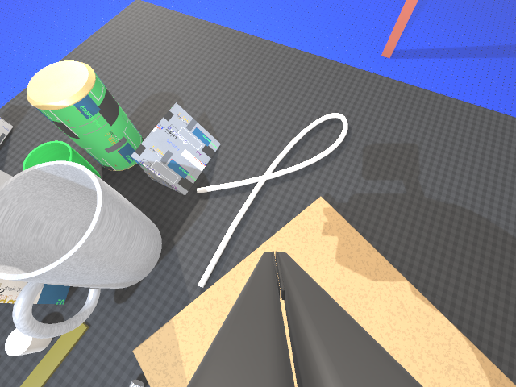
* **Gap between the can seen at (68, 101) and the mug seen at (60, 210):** 6.4 cm
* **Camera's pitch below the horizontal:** 65 deg
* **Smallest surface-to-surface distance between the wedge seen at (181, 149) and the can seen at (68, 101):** 2.9 cm
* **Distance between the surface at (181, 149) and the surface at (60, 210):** 14.1 cm
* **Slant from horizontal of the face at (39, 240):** 89 deg
